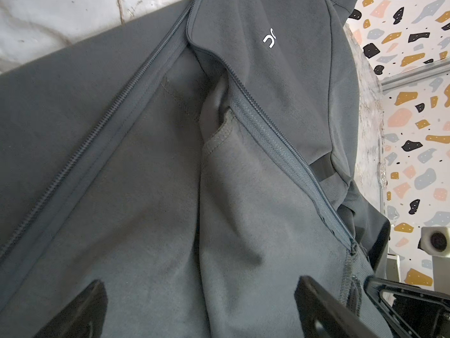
TCP approach distance the small white logo located at column 270, row 37 (cm) = 18.5
the jacket located at column 30, row 167 horizontal side vs hand = left
claw alignment to the small white logo located at column 270, row 37 (cm; use signs: + is right and down) = +7.3, -10.3
Aim at the jacket located at column 30, row 167 image vertical direction = up
